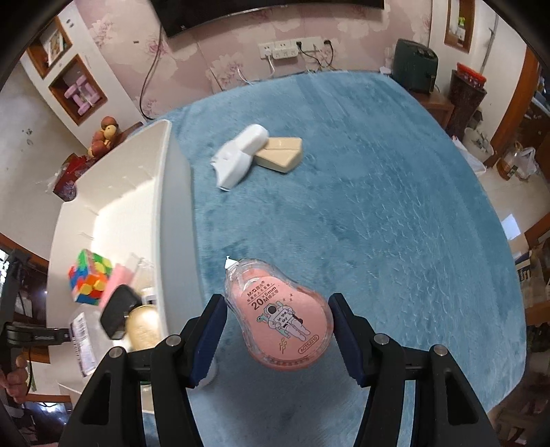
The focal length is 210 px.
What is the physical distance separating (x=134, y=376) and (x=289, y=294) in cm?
8.5

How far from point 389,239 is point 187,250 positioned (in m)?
0.21

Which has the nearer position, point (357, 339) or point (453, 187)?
point (357, 339)

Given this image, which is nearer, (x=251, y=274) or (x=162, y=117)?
(x=251, y=274)

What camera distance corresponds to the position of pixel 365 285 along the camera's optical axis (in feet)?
0.61

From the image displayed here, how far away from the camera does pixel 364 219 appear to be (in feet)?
0.70

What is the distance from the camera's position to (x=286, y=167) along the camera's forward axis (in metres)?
0.24

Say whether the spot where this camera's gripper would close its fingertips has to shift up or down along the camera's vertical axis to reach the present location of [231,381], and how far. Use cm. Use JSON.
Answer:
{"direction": "down", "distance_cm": 9.7}

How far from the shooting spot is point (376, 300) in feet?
0.59

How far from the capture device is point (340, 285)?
19.1 centimetres

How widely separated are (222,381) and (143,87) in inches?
52.90

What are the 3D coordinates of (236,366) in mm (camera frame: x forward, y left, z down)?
(176, 40, 117)

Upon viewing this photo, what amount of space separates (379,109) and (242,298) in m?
0.37

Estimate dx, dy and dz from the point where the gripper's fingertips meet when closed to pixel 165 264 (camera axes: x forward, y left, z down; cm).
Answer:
(2.0, 9.0, -2.0)

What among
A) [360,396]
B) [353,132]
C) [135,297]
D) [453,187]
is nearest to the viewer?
[360,396]

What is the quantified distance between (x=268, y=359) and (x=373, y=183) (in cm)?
22.0

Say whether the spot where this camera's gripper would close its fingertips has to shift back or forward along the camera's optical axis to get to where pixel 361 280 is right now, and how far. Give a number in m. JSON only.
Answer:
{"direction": "forward", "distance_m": 0.060}

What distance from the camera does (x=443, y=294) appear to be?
0.17 metres

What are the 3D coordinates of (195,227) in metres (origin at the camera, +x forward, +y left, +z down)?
(0.242, 0.101, -0.019)

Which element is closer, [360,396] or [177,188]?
[360,396]

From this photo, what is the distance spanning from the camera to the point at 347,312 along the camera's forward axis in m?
0.09

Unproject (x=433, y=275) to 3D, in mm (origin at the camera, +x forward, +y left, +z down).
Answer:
(175, -160, 34)

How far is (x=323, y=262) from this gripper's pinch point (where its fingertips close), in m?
0.09

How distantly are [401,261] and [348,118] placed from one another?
233 mm

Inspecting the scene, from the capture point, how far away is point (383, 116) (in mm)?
273

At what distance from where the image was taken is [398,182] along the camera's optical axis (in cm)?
22.2

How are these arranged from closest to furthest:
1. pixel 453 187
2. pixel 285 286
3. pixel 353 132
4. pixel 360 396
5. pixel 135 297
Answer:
pixel 285 286, pixel 360 396, pixel 135 297, pixel 453 187, pixel 353 132
